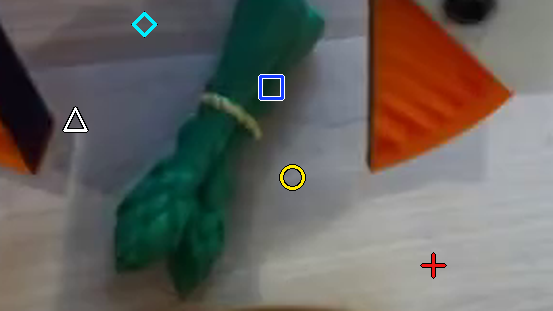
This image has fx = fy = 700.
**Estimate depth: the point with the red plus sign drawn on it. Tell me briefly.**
Close to 8.7 inches.

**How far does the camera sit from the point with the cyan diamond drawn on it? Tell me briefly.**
The camera is 9.3 inches from the point with the cyan diamond drawn on it.

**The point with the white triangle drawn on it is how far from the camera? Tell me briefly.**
The point with the white triangle drawn on it sits about 9.1 inches away.

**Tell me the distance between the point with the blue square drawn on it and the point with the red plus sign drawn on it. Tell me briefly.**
Close to 3.0 inches.

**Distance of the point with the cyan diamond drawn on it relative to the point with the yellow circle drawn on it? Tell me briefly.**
About 2.7 inches apart.

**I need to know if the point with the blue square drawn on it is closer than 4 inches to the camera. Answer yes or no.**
no

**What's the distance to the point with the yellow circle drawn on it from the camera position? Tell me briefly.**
I'd estimate 8.9 inches.

